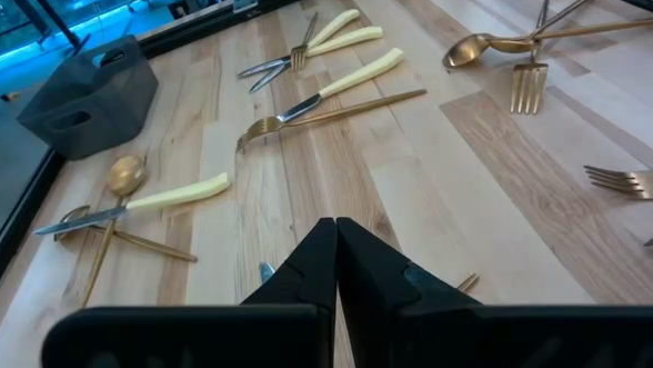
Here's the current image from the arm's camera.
Q: What's the z-distance of the knife at pixel (200, 190) from the camera?
A: around 36.4 cm
Q: Is the gold fork at pixel (269, 125) on the gripper's line, within 2 cm? Reply YES or NO.
A: NO
Q: Tell me whether the knife at pixel (200, 190) is left or right of the end effector.
A: left
Q: Going 12 cm along the direction the fingers point: short of the gold fork at pixel (269, 125) still? Reply YES or NO.
A: YES
